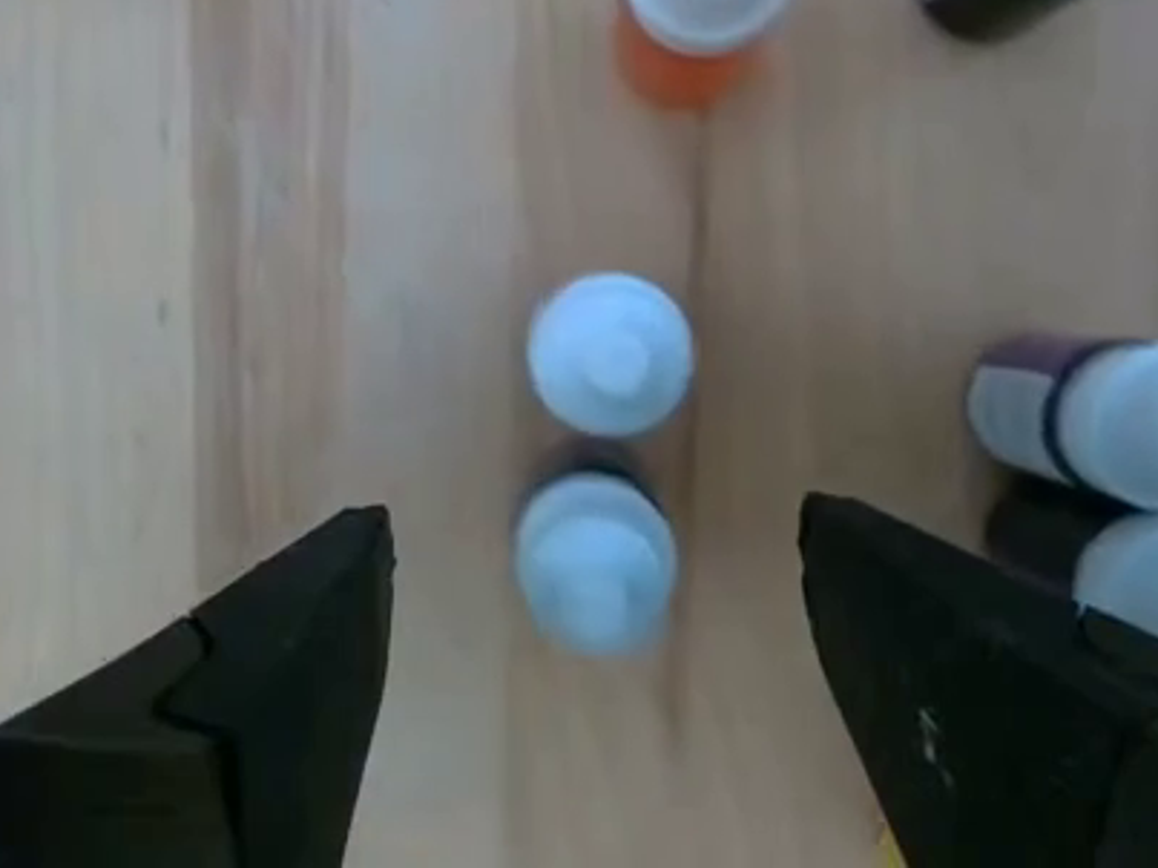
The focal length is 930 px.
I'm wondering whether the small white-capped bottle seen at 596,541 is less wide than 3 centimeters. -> yes
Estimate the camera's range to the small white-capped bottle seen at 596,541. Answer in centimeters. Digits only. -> 9
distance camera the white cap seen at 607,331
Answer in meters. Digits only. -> 0.09
